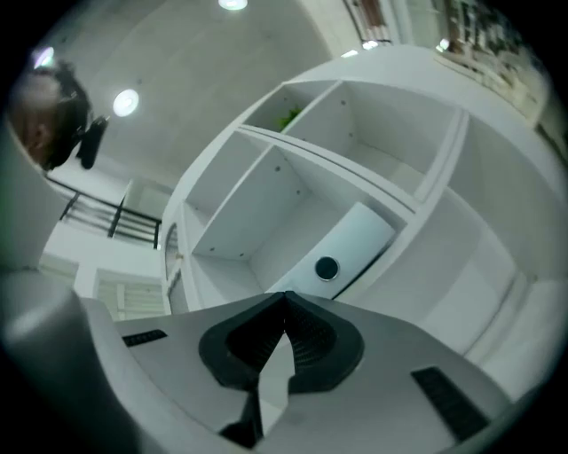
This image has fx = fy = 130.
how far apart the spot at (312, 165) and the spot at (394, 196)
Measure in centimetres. approx. 14.8 centimeters
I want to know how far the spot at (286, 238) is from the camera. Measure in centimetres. approx. 46.4 centimeters
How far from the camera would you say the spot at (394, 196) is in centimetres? approx. 13.6 centimeters
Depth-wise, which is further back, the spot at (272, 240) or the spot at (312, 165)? the spot at (272, 240)
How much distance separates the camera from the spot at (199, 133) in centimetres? approx. 216.9 centimeters
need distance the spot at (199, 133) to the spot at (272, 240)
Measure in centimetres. approx. 311.7 centimeters
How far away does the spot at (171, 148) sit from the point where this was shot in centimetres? approx. 200.6 centimeters
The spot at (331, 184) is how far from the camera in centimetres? approx. 24.5 centimeters
